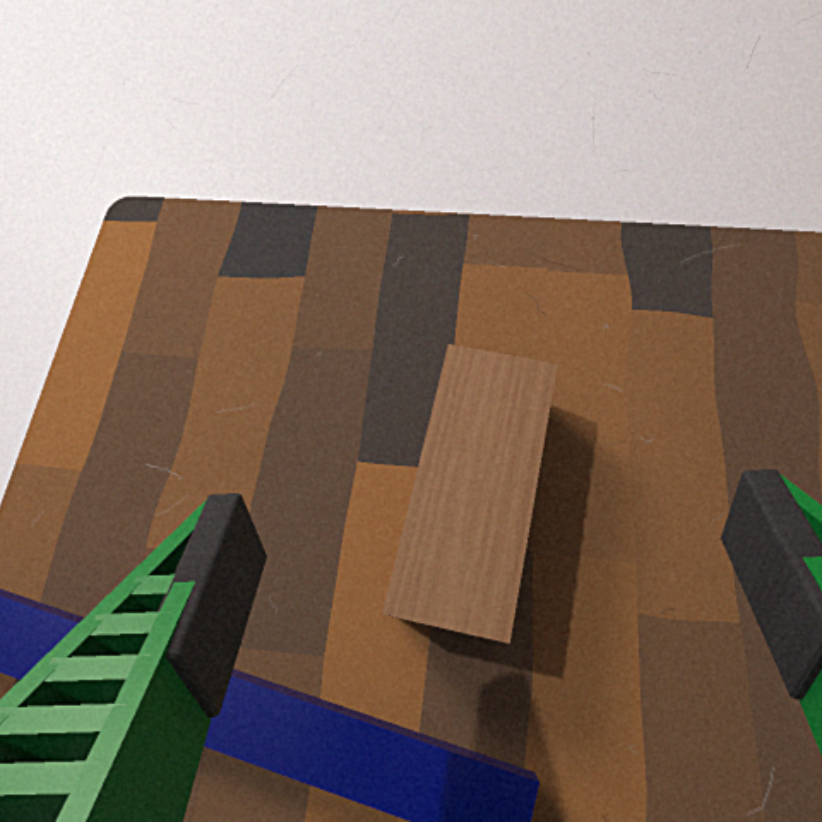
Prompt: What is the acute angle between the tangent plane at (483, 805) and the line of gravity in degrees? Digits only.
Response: 90

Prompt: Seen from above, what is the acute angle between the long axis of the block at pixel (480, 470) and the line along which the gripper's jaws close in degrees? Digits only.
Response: 76

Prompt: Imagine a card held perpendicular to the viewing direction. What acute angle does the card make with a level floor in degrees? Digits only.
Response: 22

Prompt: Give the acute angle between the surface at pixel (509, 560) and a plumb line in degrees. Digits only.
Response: 90

